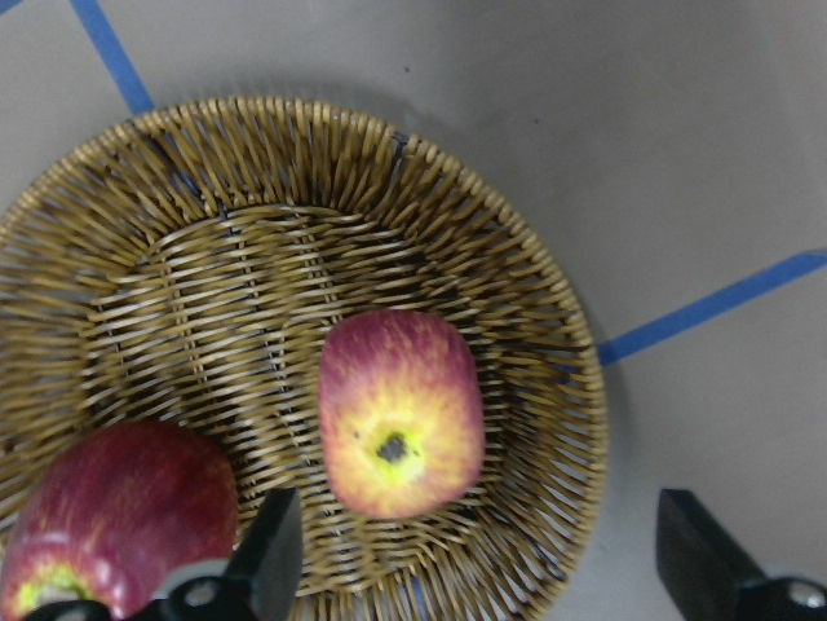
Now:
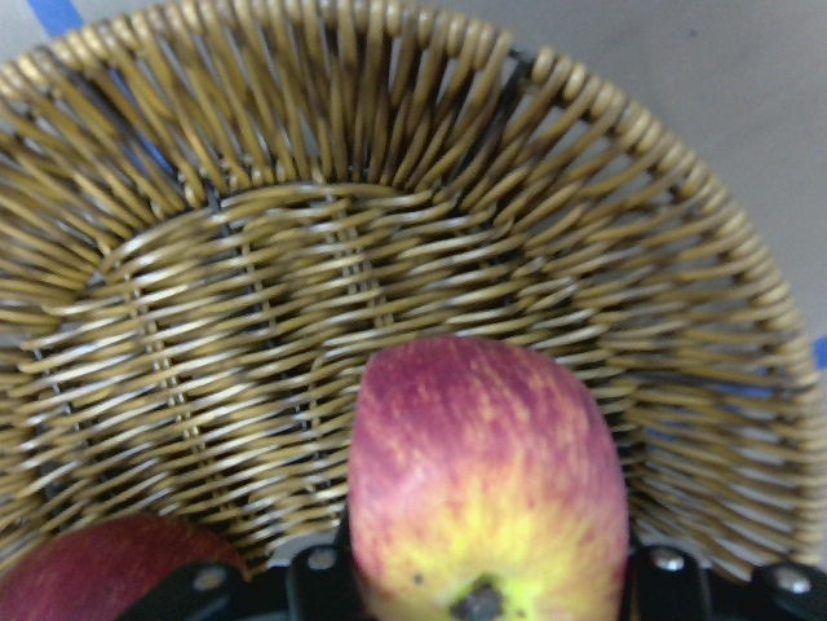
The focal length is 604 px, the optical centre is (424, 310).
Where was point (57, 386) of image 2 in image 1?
[111, 331]
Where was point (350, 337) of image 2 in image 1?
[308, 308]
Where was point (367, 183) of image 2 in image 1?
[321, 206]
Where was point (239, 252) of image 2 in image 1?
[237, 247]
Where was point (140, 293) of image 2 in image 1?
[171, 270]
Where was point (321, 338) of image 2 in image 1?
[288, 308]
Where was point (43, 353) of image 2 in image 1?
[104, 308]
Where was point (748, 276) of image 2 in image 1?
[543, 274]
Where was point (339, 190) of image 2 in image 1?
[303, 210]
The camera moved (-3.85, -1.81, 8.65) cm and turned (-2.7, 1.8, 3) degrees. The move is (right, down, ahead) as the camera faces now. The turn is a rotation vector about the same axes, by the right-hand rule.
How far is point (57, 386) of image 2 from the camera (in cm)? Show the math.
Match in image 1: (111, 331)
Lens distortion: small
With the camera's turn undone = (111, 331) rotated by (2.7, -1.8, -3) degrees = (88, 320)
Parallax in y = 320 - 386 = -66 px
Pixels from centre = 320 - 310 = 10 px
Depth = (focal length * move down - pixels from centre * move ahead) / parallax = (604 * (-1.81) - 10 * 8.65) / (-66) = (-1093.24 - 86.5) / (-66) = -1179.74 / (-66) = 17.9 cm
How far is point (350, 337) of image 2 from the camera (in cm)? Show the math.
Match in image 1: (308, 308)
Lens distortion: small
With the camera's turn undone = (308, 308) rotated by (2.7, -1.8, -3) degrees = (287, 286)
Parallax in x = 287 - 350 = -63 px
Pixels from centre = 287 - 424 = -137 px
Depth = (focal length * move right - pixels from centre * move ahead) / parallax = (604 * (-3.85) - (-137) * 8.65) / (-63) = (-2325.4 - (-1185.05)) / (-63) = -1140.35 / (-63) = 18.1 cm
